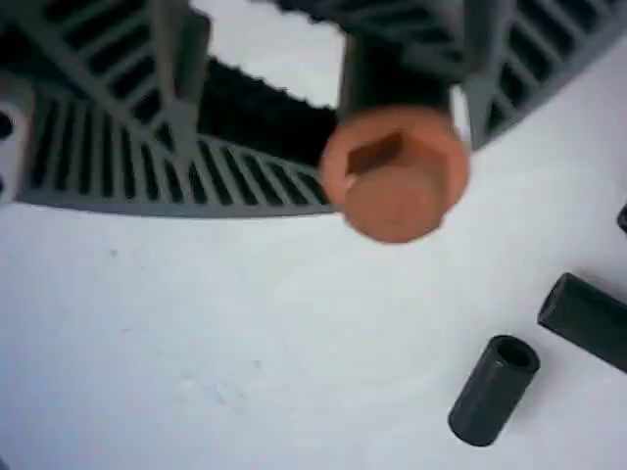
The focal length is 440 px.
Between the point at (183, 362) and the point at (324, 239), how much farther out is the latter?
48 mm
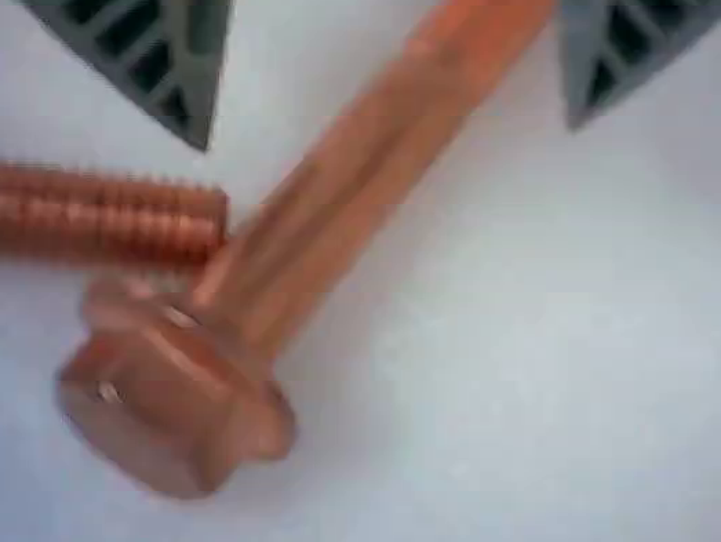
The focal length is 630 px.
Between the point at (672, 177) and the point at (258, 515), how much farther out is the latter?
41 mm
